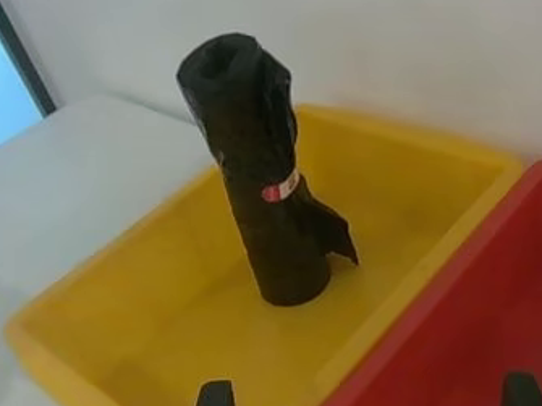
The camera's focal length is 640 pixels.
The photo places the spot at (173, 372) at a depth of 38 cm.
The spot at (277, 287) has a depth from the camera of 38 cm.
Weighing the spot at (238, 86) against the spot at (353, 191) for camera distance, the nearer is the spot at (238, 86).
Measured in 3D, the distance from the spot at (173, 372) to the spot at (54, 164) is 32 cm.
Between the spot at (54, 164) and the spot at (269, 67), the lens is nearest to the spot at (269, 67).
